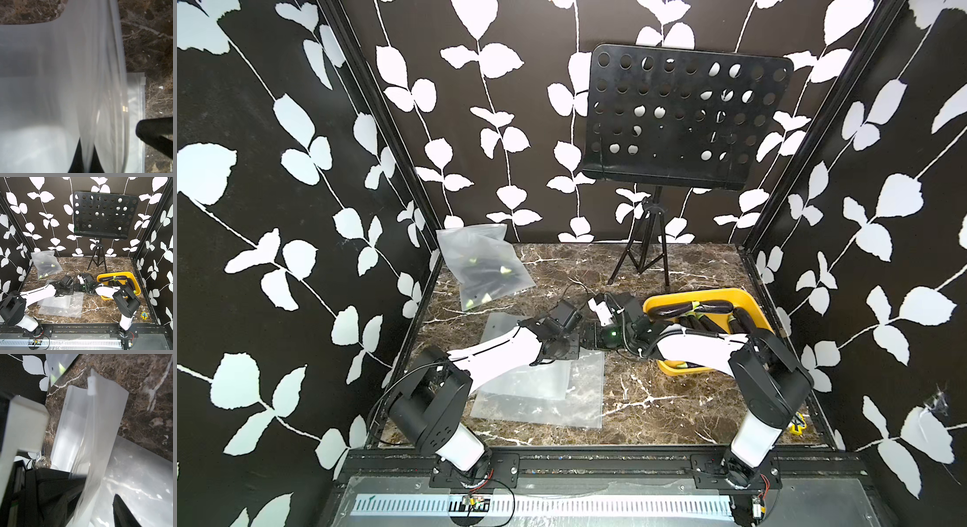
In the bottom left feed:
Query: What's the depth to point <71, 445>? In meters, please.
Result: 0.282 meters
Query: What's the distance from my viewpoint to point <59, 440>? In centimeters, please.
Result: 33.9 centimeters
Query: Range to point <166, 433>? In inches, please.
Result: 4.8 inches
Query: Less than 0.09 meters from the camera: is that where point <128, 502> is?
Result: no
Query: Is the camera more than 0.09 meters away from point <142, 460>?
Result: yes
